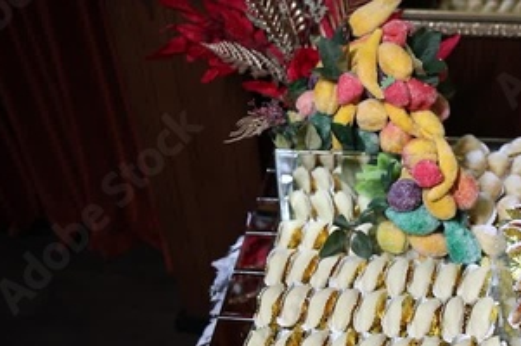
Prompt: Which of the surface at x=229, y=315 and the surface at x=135, y=38 is at the front, depth-wise?
Response: The surface at x=229, y=315.

Prompt: What depth would a depth sensor at the camera report for the surface at x=279, y=54? I need it in cm.
Response: 123.1 centimeters.

Prompt: How distant is the surface at x=229, y=315 from the fruit-shaped candy @ x=369, y=63? I need it in cm.
Response: 32.2 centimeters.

Prompt: Determine the distance from the surface at x=279, y=54 to the surface at x=314, y=301. I need it in cm.
Response: 30.5 centimeters.

Prompt: How far away does the fruit-shaped candy @ x=369, y=63 sit from the point where this was shot? I need it in cm.
Response: 113.8 centimeters.

Prompt: Estimate the camera's range to the surface at x=314, y=301. I need it in cm.
Response: 114.2 centimeters.

